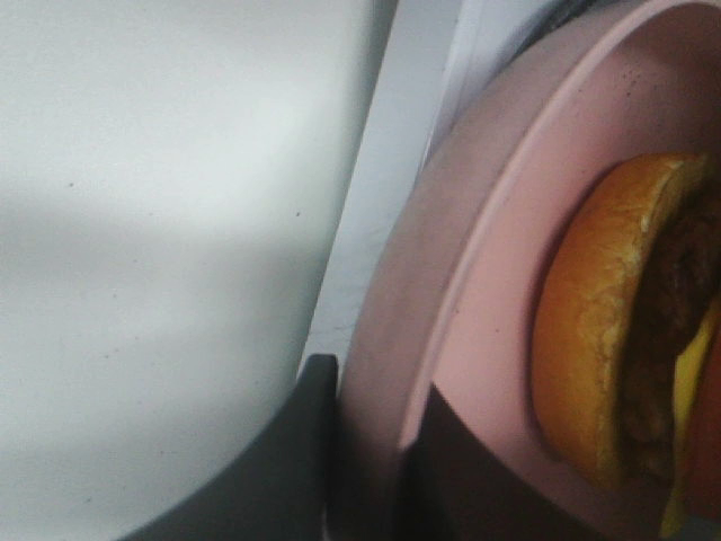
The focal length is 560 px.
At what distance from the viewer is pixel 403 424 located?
0.083 metres

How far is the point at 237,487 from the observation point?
0.070 meters

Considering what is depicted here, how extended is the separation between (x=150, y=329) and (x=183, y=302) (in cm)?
1.2

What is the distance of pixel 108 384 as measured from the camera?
0.157m

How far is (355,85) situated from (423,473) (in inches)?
5.48

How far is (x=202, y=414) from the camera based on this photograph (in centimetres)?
17.7

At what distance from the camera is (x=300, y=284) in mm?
190

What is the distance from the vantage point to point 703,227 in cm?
14.6

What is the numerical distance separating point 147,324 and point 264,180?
54mm

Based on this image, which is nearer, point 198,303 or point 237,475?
point 237,475

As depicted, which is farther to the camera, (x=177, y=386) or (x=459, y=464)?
(x=177, y=386)

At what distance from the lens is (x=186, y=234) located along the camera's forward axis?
0.534 feet

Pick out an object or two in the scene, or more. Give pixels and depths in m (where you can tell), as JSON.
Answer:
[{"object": "burger", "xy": [608, 326], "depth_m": 0.147}, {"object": "pink plate", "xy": [496, 225]}]

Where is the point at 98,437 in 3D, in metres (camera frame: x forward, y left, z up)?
(0.159, 0.073, -0.052)

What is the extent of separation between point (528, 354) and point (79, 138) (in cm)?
13.5

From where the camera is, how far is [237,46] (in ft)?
0.528

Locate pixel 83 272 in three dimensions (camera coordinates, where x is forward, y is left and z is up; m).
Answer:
(0.148, 0.072, -0.006)

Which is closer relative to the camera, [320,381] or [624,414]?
[320,381]
